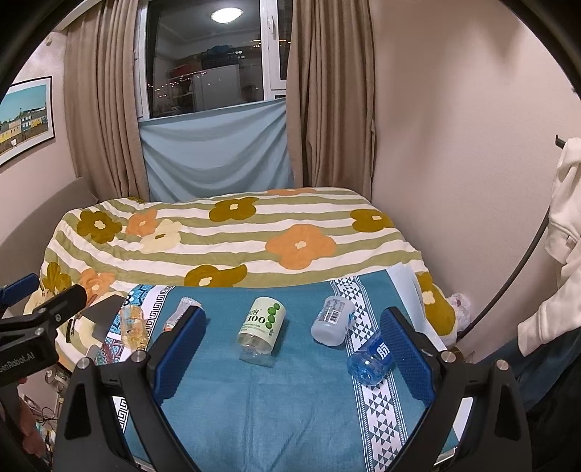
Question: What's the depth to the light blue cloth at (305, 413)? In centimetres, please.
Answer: 26.7 centimetres

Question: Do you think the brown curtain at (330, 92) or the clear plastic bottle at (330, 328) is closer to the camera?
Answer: the clear plastic bottle

